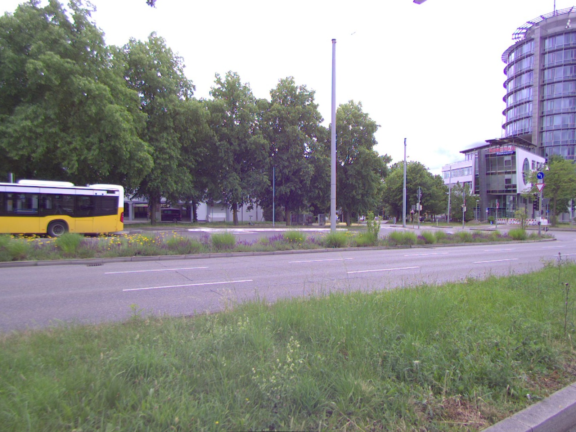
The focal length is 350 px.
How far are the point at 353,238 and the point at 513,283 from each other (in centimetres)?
1224

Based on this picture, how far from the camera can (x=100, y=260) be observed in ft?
40.6

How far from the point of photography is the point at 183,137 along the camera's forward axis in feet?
99.2

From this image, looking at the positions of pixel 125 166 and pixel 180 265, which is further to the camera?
pixel 125 166

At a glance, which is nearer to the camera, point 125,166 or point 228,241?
point 228,241

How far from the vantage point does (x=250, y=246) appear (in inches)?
620

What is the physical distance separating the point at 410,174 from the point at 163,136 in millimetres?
53247

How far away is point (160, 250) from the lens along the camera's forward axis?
13.8 metres

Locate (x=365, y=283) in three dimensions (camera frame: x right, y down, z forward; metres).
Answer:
(1.74, 1.46, 7.99)

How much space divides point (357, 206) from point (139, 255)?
33011 mm

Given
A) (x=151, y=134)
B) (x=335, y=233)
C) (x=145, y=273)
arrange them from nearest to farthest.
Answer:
(x=145, y=273), (x=335, y=233), (x=151, y=134)

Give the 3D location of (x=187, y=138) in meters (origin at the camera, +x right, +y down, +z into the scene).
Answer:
(-8.70, -6.46, 30.42)

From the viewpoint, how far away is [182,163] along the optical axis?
31.9 m

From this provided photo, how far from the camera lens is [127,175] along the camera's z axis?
25089 mm

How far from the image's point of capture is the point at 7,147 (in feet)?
65.3

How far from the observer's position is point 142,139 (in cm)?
2487

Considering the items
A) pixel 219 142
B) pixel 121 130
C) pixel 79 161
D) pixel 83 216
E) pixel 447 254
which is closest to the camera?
pixel 447 254

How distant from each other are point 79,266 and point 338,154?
3231cm

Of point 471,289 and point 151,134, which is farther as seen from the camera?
point 151,134

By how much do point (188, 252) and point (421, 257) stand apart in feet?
29.6

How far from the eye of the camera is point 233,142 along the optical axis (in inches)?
1317

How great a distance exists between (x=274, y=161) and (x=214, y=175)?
25.7ft

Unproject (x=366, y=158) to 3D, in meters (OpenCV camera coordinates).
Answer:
(8.31, -5.90, 38.01)
